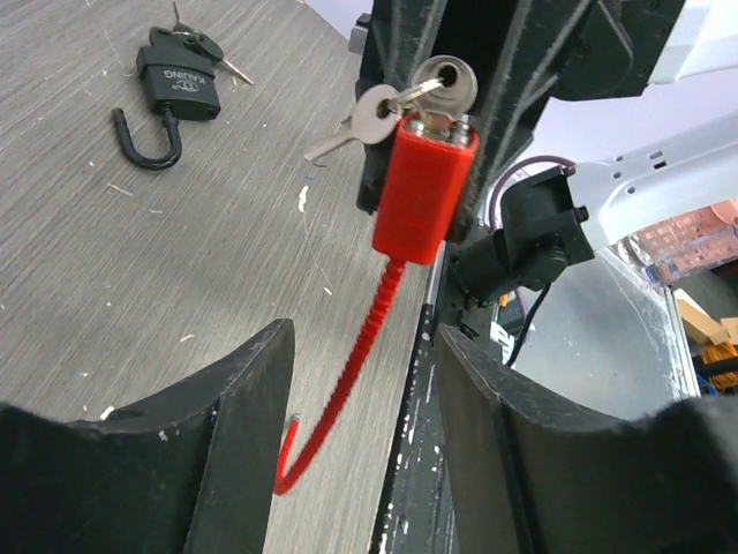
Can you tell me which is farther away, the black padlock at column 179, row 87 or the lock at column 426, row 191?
Probably the black padlock.
